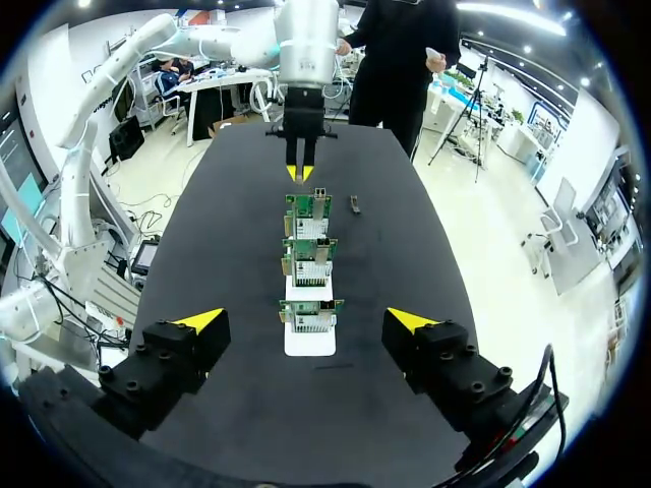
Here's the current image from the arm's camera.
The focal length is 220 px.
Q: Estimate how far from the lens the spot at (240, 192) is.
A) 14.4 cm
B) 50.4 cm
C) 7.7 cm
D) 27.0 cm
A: B
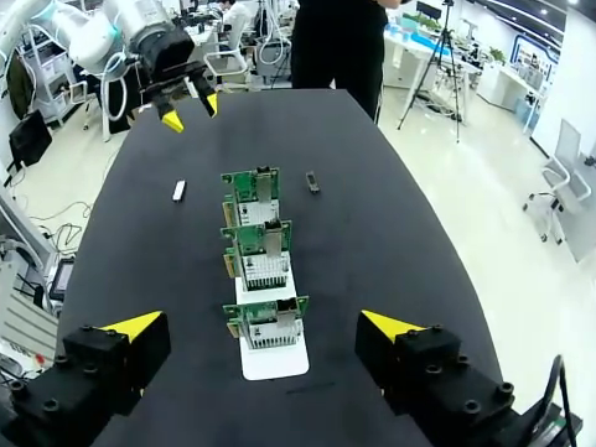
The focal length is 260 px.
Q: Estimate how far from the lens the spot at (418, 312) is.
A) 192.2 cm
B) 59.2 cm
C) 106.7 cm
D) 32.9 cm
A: D
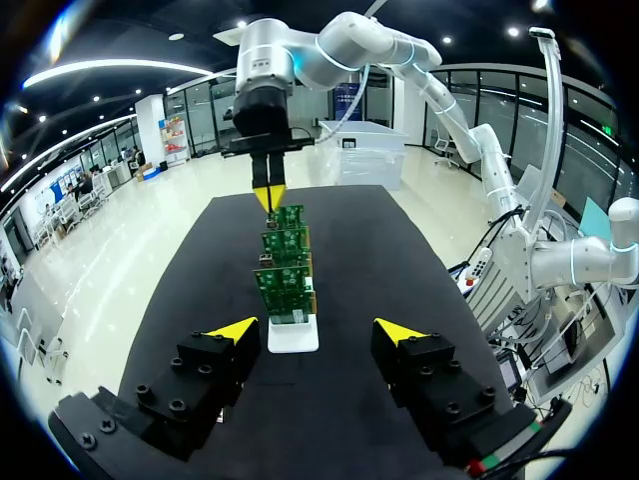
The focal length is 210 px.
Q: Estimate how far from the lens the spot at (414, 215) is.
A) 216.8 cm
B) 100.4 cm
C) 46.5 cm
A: A
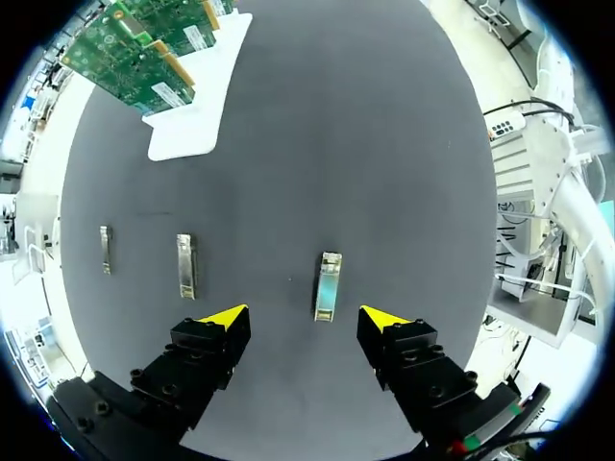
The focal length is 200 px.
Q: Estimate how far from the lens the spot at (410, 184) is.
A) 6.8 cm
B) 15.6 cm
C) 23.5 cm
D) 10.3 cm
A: B
